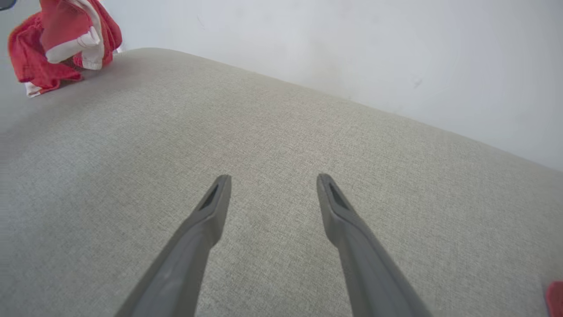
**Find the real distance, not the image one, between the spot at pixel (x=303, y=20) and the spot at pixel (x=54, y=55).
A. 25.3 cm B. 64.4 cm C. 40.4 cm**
C. 40.4 cm

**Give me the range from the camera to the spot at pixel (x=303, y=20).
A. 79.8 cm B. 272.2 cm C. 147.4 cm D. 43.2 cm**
D. 43.2 cm

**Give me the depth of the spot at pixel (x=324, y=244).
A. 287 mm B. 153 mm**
B. 153 mm

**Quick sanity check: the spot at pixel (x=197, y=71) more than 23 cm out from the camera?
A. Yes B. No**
A. Yes

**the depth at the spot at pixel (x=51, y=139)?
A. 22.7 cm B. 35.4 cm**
A. 22.7 cm

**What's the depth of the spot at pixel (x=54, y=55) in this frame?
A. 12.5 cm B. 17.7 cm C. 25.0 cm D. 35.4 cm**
C. 25.0 cm

